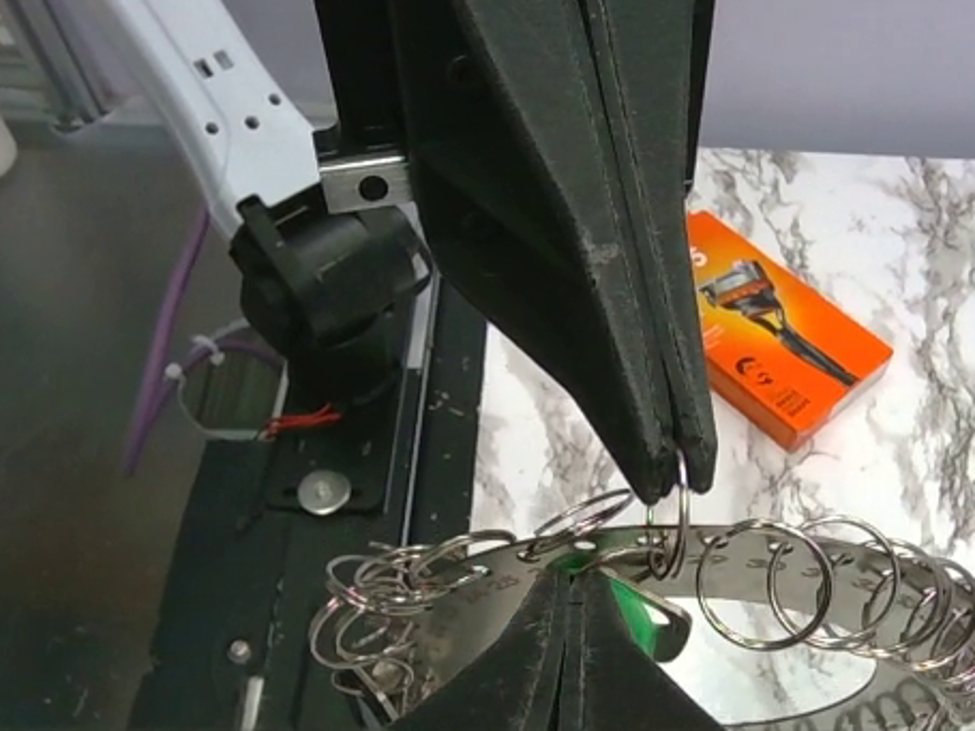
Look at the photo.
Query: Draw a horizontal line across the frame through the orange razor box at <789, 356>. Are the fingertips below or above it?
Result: below
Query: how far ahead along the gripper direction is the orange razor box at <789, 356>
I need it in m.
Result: 0.329 metres
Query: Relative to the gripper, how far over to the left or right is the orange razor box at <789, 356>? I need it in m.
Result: right 0.126 metres
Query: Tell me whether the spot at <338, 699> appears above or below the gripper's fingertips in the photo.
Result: below
